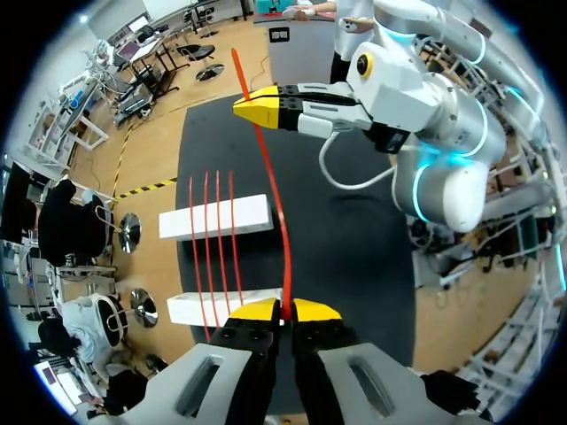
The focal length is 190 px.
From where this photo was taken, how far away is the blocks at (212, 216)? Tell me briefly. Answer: About 15.4 in.
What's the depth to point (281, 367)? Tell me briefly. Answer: Its depth is about 16.5 in.
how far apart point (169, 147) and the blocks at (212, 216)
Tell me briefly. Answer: The distance is about 62.1 in.
